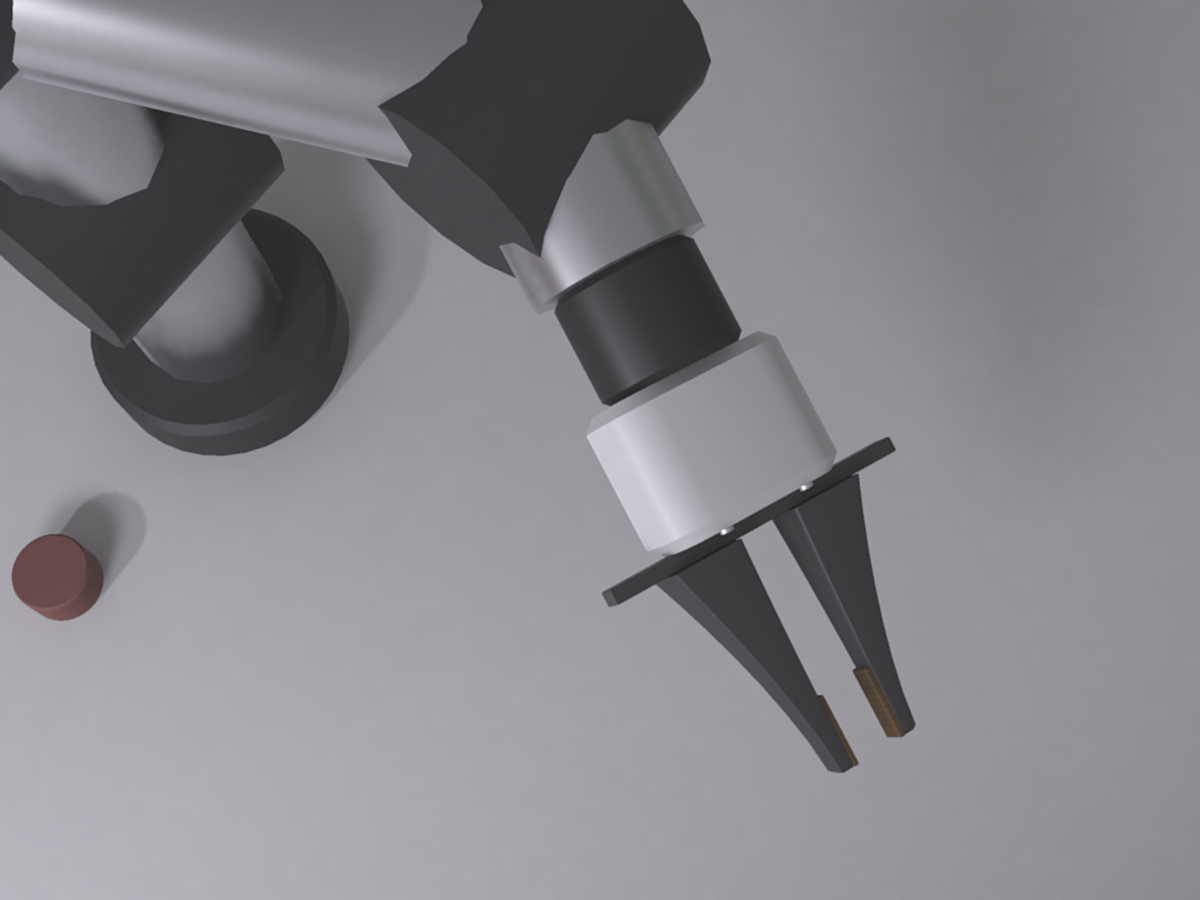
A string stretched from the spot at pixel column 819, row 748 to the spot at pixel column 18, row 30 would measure 35.7 cm.
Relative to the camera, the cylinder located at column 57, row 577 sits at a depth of 79.5 cm.
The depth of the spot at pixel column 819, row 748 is 61.7 cm.
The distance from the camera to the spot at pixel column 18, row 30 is 55.4 cm.
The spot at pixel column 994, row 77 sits 86.7 cm from the camera.
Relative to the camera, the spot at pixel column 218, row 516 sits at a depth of 82.1 cm.
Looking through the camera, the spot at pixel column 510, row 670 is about 78.5 cm away.
